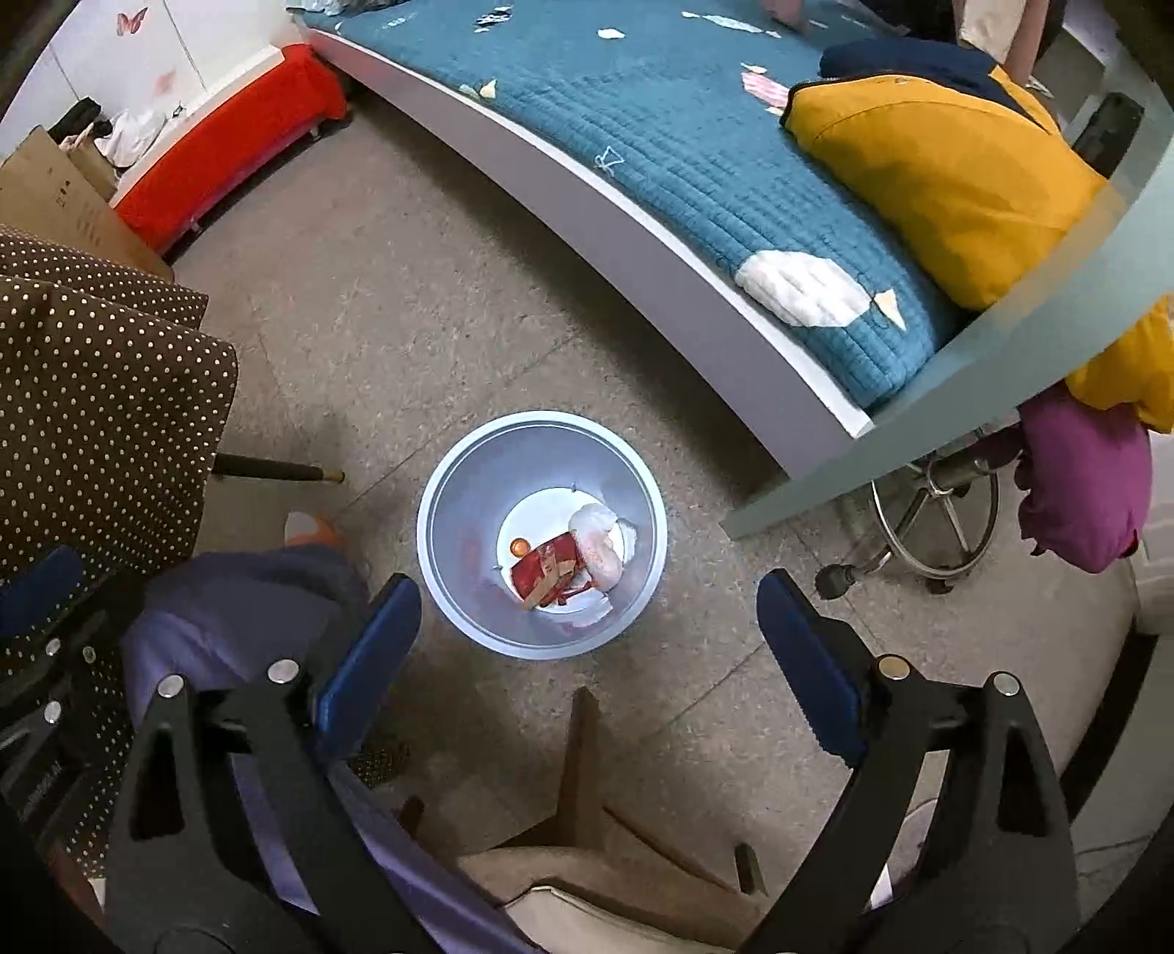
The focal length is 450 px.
(1) how wide is the pale blue bin at x=470, y=470, more than 6 in? Yes or no?
Solution: Yes
(2) In the actual world, the pale blue bin at x=470, y=470 is how far from the red carton at x=547, y=569 (inches)? Reply in plain English.
Solution: It comes to 8.2 in.
(3) Guess how far the pale blue bin at x=470, y=470 is from the lens. I need it in inches. Reply in plain English.
Solution: The pale blue bin at x=470, y=470 sits about 19.4 in away.
